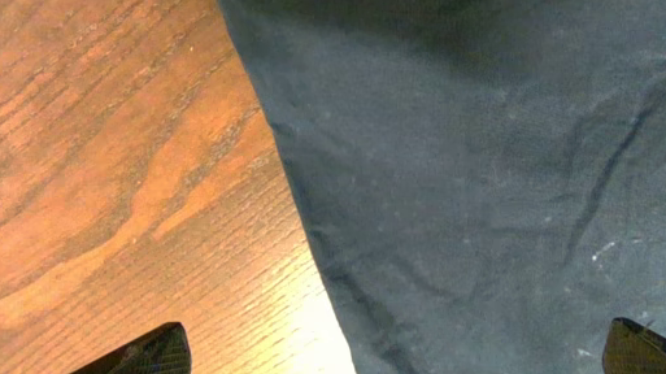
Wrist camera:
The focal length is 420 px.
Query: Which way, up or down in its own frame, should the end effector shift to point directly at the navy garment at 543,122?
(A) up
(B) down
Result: (A)
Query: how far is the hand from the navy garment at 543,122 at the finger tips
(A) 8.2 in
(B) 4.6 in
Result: (B)
